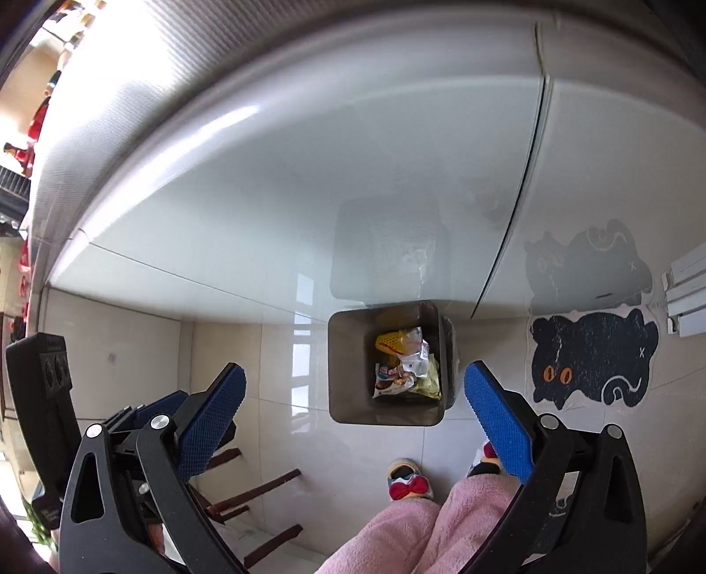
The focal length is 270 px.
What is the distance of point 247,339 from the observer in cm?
97.4

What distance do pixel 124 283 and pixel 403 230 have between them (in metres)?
0.51

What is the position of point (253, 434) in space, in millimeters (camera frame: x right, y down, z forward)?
(-382, 559, 899)

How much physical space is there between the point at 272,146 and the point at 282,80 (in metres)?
0.04

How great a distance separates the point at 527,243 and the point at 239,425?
43.81 inches

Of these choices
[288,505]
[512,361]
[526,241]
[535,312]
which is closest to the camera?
[526,241]

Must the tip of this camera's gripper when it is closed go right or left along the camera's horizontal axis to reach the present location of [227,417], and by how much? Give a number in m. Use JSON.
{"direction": "left", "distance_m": 0.049}

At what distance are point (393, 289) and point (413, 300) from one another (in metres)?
0.07

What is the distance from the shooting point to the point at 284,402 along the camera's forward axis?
0.87 meters

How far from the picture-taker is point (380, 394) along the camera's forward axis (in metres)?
0.54

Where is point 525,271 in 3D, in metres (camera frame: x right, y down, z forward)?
(0.197, -0.022, 0.264)

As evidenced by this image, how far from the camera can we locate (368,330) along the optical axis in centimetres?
56.0

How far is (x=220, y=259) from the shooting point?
25.8 centimetres

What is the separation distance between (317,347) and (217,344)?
0.49m

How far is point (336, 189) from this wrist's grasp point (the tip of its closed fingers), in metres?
0.09

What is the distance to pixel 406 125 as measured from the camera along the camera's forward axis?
9.3cm

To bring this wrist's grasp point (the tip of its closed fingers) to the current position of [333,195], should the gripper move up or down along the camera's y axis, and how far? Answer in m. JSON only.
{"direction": "up", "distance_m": 0.091}

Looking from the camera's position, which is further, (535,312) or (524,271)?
(535,312)

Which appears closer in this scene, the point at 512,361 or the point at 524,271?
the point at 524,271

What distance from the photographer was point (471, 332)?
27.59 inches

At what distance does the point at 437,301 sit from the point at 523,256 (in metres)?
0.21

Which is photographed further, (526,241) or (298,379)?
(298,379)

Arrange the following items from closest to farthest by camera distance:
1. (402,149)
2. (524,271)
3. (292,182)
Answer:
(402,149), (292,182), (524,271)

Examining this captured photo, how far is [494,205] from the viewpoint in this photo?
5.73 inches

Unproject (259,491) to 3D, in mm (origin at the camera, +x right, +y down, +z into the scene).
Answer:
(-298, 643, 656)

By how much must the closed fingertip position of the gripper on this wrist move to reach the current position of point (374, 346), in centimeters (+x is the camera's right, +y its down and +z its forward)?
(4.8, 8.6, 45.9)

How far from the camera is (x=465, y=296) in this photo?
38.9cm
